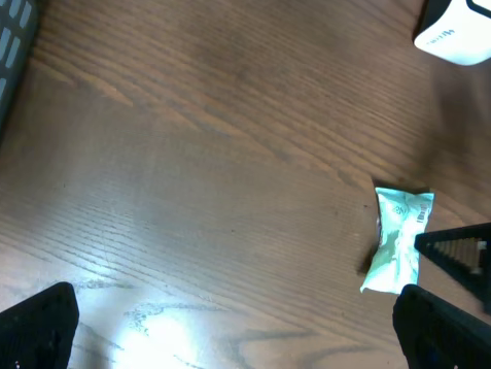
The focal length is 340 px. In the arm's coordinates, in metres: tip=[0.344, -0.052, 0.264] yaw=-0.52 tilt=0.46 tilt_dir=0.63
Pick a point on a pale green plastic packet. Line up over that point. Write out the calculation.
Pale green plastic packet: at (407, 208)
Where the gripper would land: (182, 204)
Gap right in the image ≈ 0.272 m
Gap up in the image ≈ -0.008 m
Image right, in the arm's axes = (cos(yaw), sin(yaw)) = (cos(-0.52), sin(-0.52)) = (0.868, -0.497)
Image up, in the arm's axes = (-sin(yaw), cos(yaw)) = (0.497, 0.868)
Move = gap right × image right + gap up × image up = 0.272 × (0.868, -0.497) + (-0.008) × (0.497, 0.868) = (0.232, -0.142) m
Goal = tip + move = (0.344, -0.052) + (0.232, -0.142) = (0.576, -0.194) m
Distance to move = √(0.232² + (-0.142)²) = 0.272 m
Already lined up (within 0.02 m)? 0.272 ≥ 0.02, so no
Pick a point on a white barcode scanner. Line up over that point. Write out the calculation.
White barcode scanner: at (470, 27)
Where the gripper would land: (182, 204)
Gap right in the image ≈ 0.300 m
Gap up in the image ≈ 0.191 m
Image right, in the arm's axes = (cos(yaw), sin(yaw)) = (cos(-0.52), sin(-0.52)) = (0.868, -0.497)
Image up, in the arm's axes = (-sin(yaw), cos(yaw)) = (0.497, 0.868)
Move = gap right × image right + gap up × image up = 0.300 × (0.868, -0.497) + 0.191 × (0.497, 0.868) = (0.355, 0.017) m
Goal = tip + move = (0.344, -0.052) + (0.355, 0.017) = (0.699, -0.035) m
Distance to move = √(0.355² + 0.017²) = 0.355 m
Already lined up (within 0.02 m)? 0.355 ≥ 0.02, so no
